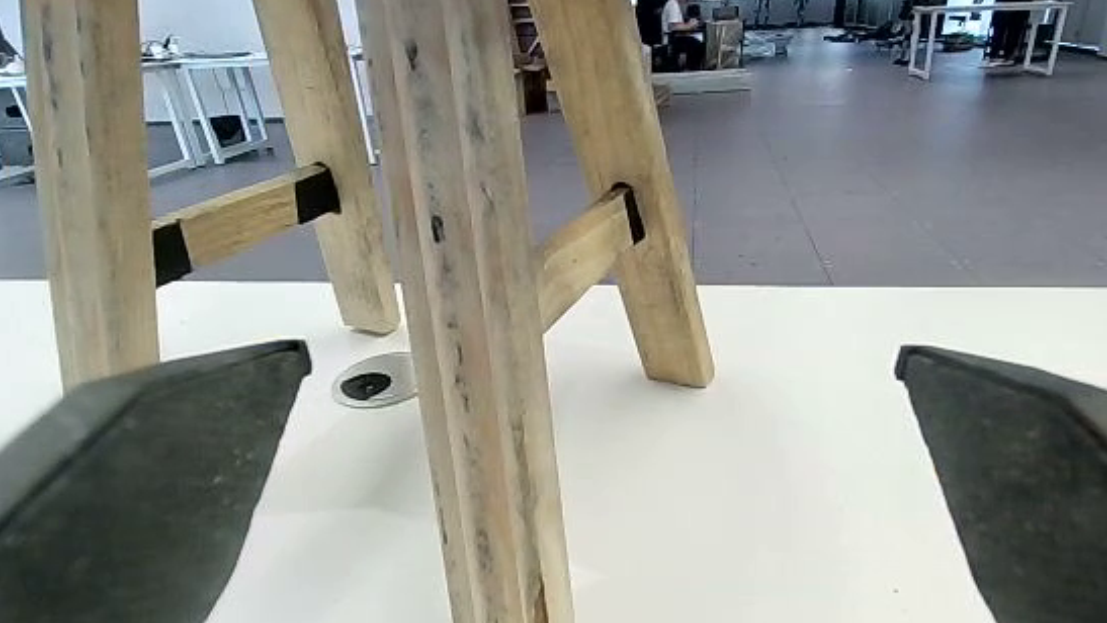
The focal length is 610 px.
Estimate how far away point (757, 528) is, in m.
0.24
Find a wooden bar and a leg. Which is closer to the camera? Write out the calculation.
Wooden bar: pixel (432, 1), depth: about 13.1 cm
Leg: pixel (602, 83), depth: about 25.8 cm
Comparison: 13.1 < 25.8
Closer to the camera: wooden bar
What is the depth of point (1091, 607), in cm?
6.1
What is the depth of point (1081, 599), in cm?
6.2
